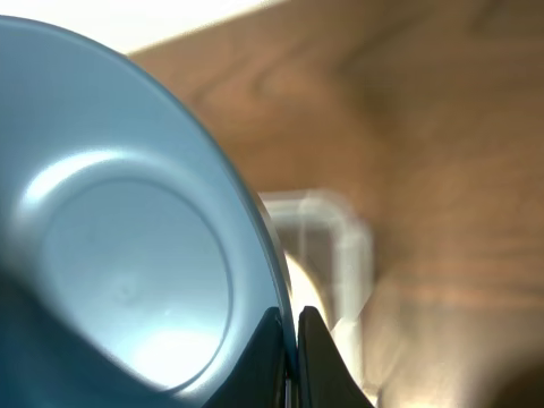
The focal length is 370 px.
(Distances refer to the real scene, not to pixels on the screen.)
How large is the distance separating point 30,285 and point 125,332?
0.045m

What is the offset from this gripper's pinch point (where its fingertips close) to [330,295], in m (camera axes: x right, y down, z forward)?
(0.057, 0.060, 0.286)

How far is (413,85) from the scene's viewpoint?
0.349 meters

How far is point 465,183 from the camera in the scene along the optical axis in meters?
0.324

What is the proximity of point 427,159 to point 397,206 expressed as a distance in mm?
53

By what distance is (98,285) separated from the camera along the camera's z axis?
147 millimetres

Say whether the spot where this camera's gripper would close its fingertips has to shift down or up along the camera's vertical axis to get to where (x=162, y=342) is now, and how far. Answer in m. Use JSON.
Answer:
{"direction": "down", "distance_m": 0.019}

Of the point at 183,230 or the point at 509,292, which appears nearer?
the point at 183,230

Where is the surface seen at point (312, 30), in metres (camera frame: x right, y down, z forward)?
(0.045, -0.193, 0.403)

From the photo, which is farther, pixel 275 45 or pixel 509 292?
pixel 275 45

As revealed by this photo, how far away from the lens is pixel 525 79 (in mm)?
304

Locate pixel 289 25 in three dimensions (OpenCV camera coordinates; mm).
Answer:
(20, -204, 417)

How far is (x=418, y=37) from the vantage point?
1.141ft

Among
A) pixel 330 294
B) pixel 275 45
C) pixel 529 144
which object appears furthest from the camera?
pixel 275 45

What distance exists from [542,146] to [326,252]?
0.215m

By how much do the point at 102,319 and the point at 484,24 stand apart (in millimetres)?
375

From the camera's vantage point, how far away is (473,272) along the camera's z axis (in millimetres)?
318

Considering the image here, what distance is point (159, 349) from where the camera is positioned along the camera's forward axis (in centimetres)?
14.2

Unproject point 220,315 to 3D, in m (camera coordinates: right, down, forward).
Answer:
(-0.019, 0.042, 0.138)

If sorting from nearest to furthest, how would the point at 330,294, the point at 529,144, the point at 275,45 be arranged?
the point at 529,144 → the point at 330,294 → the point at 275,45

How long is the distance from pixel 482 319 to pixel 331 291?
14.0 cm

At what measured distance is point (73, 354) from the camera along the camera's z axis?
0.149 metres

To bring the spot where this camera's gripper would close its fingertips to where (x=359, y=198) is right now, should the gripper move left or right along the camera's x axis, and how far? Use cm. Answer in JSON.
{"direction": "right", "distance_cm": 8.6}

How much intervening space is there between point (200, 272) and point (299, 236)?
267 mm

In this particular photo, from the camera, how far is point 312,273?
15.35 inches

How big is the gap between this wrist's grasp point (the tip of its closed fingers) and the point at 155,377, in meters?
0.075

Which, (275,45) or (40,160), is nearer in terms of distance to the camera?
(40,160)
